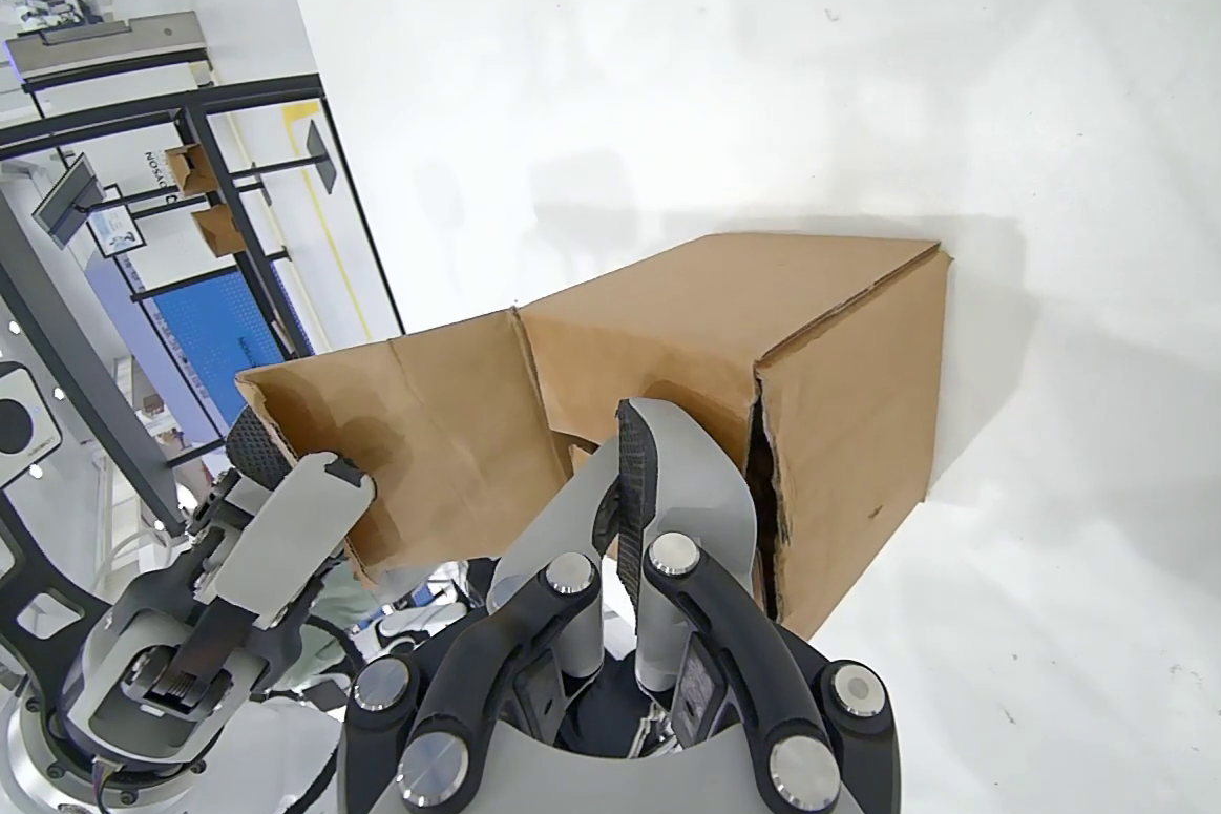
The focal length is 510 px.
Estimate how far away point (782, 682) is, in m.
0.068
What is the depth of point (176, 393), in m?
3.845
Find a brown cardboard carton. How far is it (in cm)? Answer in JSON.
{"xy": [800, 348], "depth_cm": 9.4}
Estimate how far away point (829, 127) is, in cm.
13.3
